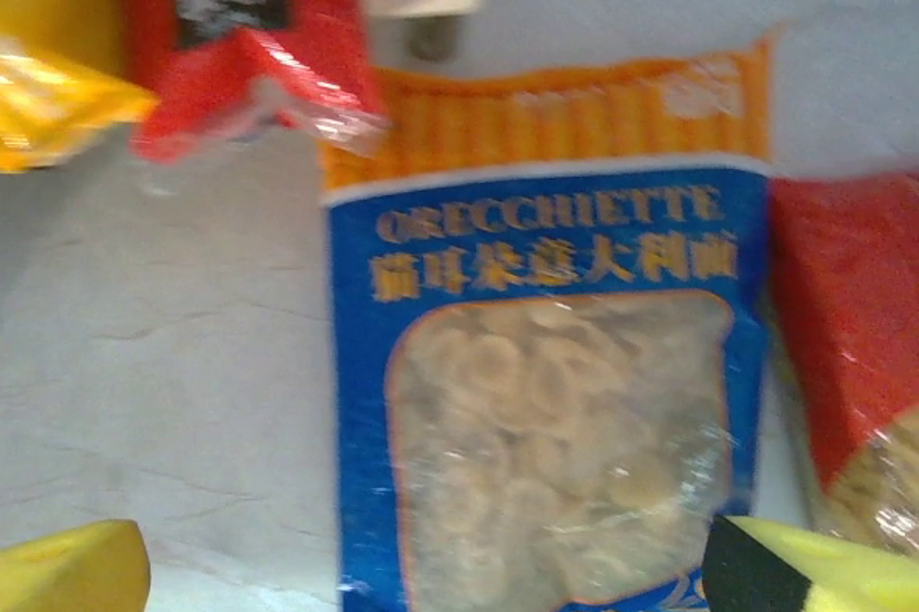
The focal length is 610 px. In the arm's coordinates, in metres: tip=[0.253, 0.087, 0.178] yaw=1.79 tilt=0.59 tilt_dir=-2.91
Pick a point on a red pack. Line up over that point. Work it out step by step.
Red pack: at (222, 17)
Spot straight below the gripper: (428, 464)
Offset right in the image: about -0.055 m
Offset up in the image: about 0.129 m
Image right, in the arm's axes = (cos(yaw), sin(yaw)) = (cos(1.79), sin(1.79)) = (-0.217, 0.976)
Image up, in the arm's axes = (-sin(yaw), cos(yaw)) = (-0.976, -0.217)
Move = offset right * image right + offset up * image up = -0.055 * (-0.217, 0.976) + 0.129 * (-0.976, -0.217) = (-0.114, -0.082) m
Goal = tip + move = (0.253, 0.087) + (-0.114, -0.082) = (0.139, 0.005) m
Length of the move = sqrt((-0.114)^2 + (-0.082)^2) = 0.140 m
Lined up before moving (within 0.02 m)? 0.140 >= 0.02, so no
